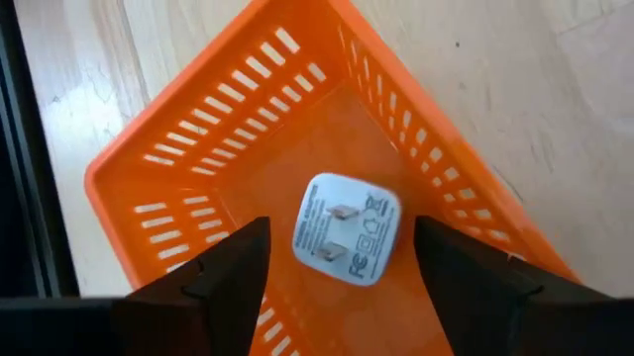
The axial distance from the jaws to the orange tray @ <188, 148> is 3.3 centimetres.
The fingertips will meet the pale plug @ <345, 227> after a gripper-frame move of 0.1 centimetres to the left, 0.3 centimetres up and 0.3 centimetres back.
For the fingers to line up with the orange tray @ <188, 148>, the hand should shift 6.3 centimetres to the left.
